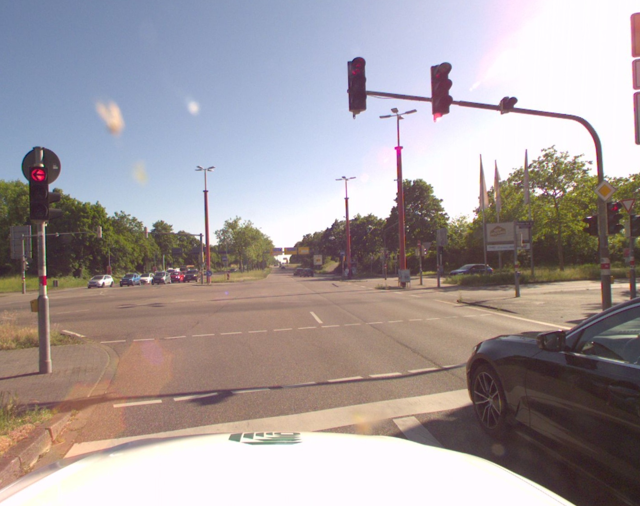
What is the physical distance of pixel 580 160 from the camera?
38.8 meters

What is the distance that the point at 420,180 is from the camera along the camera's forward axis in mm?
69930

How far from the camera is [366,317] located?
13852mm

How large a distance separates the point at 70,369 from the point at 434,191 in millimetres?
68952

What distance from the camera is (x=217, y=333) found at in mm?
10351

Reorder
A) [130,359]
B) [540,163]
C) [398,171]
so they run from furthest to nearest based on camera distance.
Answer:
1. [540,163]
2. [398,171]
3. [130,359]

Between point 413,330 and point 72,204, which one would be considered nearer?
point 413,330

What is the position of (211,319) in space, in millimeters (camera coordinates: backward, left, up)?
(-13028, 3381, -2034)

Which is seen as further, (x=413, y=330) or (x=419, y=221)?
(x=419, y=221)

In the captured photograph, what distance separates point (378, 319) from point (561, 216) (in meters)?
32.8

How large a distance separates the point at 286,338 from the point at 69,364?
4.53 m

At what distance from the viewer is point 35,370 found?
20.5 feet

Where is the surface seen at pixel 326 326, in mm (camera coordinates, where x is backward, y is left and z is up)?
(-11628, -108, -1933)

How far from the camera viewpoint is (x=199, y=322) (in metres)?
12.4

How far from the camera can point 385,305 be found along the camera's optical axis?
17.4 m

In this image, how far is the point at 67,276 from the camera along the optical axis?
201 ft

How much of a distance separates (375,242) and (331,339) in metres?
66.7

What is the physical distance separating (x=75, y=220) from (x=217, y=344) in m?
62.1

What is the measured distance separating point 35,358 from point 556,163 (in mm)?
40447

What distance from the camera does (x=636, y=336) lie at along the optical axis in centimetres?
323

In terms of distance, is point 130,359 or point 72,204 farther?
point 72,204

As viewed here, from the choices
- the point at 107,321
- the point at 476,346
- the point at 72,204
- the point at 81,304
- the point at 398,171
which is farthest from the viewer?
the point at 72,204

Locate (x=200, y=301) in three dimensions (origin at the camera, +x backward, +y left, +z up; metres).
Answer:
(-20.65, 5.92, -2.33)
